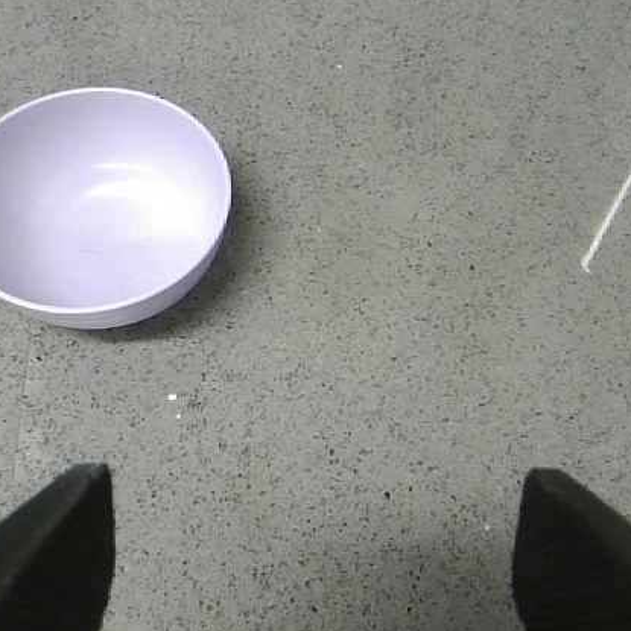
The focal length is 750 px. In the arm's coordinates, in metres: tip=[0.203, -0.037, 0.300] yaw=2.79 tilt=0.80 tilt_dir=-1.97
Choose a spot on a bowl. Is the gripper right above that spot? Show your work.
Bowl: at (87, 204)
Spot straight below the gripper: (281, 621)
Error right in the picture ~ -0.112 m
Error up in the picture ~ 0.212 m
Picture right, in the arm's axes = (cos(yaw), sin(yaw)) = (cos(2.79), sin(2.79)) = (-0.939, 0.344)
Picture up, in the arm's axes = (-sin(yaw), cos(yaw)) = (-0.344, -0.939)
Move = error right * picture right + error up * picture up = -0.112 * (-0.939, 0.344) + 0.212 * (-0.344, -0.939) = (0.032, -0.238) m
Target = tip + move = (0.203, -0.037) + (0.032, -0.238) = (0.235, -0.275) m
Distance to move = sqrt(0.032**2 + (-0.238)**2) = 0.240 m
Lined up (within 0.02 m)? 0.240 >= 0.02, so no
